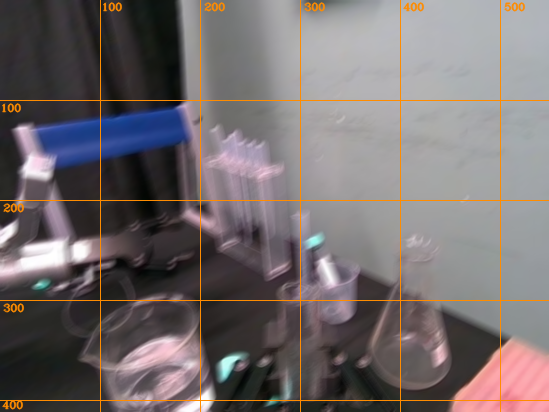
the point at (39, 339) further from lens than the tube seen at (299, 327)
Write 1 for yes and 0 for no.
1
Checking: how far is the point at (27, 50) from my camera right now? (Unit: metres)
1.020
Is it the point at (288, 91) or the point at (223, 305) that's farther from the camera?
point at (288, 91)
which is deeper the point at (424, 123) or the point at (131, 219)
point at (131, 219)
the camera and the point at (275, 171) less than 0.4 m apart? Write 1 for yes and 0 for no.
0
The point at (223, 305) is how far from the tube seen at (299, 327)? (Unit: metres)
0.397
